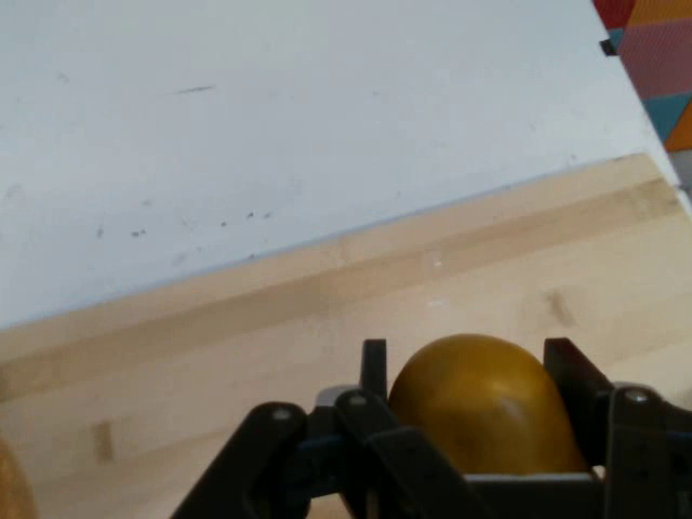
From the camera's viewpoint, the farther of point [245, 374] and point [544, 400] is point [245, 374].
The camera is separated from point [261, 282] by 382 mm.
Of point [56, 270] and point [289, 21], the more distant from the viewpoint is point [289, 21].
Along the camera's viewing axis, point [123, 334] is 371 mm out.
